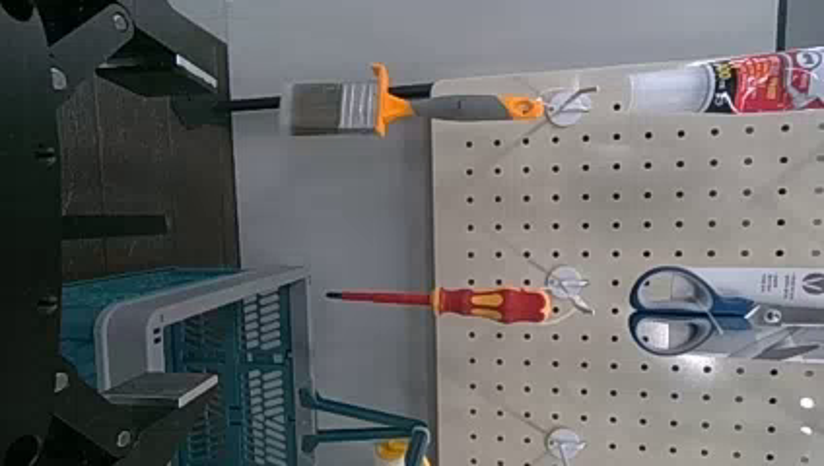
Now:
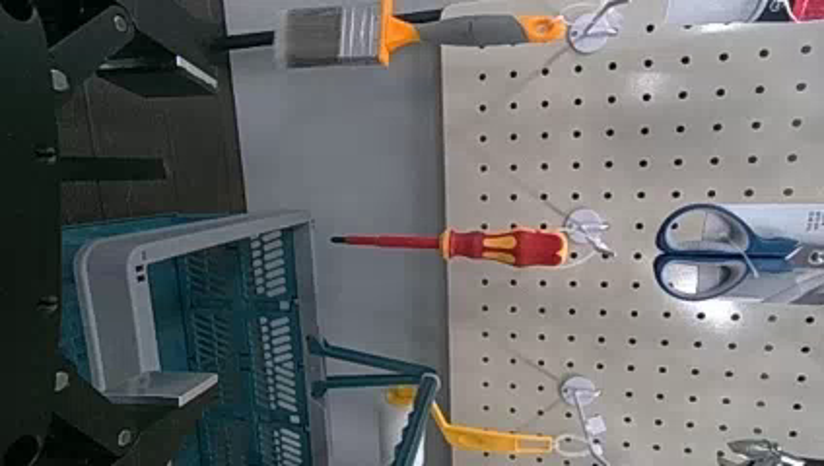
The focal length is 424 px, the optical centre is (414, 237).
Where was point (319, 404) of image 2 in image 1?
[309, 459]
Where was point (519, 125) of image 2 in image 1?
[503, 188]
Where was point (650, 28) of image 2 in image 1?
[616, 106]
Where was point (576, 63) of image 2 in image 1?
[553, 134]
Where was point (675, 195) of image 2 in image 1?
[646, 254]
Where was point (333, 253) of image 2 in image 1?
[328, 308]
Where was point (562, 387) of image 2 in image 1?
[548, 439]
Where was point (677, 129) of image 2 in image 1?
[644, 195]
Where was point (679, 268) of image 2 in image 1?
[651, 325]
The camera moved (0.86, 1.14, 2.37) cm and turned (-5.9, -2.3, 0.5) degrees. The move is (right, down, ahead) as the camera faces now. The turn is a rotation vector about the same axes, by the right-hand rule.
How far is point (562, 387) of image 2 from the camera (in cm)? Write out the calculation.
In image 1: (548, 439)
Lens distortion: small
With the camera's turn undone = (548, 439) rotated by (5.9, 2.3, -0.5) degrees = (562, 389)
Parallax in y = 389 - 387 = 2 px, too small to triangulate
Depth by eye ≈ 44.2 cm
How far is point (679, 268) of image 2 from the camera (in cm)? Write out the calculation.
In image 1: (651, 325)
Lens distortion: small
With the camera's turn undone = (651, 325) rotated by (5.9, 2.3, -0.5) degrees = (670, 280)
Parallax in y = 280 - 268 = 12 px
Pixels from centre = 280 - 237 = 43 px
Depth = (focal length · move down - pixels from centre · move ahead) / parallax = (424 · 1.14 - 43 · 2.37) / 12 = (483.36 - 101.91) / 12 = 381.45 / 12 = 31.8 cm
